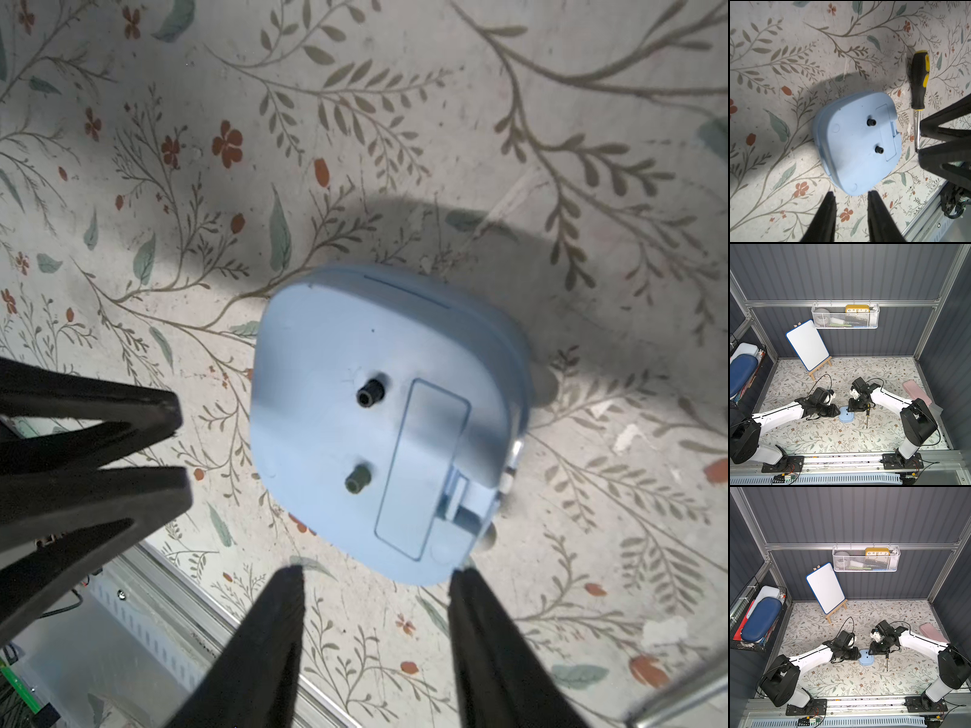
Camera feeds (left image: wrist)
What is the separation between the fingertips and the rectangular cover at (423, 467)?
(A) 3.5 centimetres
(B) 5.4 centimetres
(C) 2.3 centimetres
(A) 3.5 centimetres

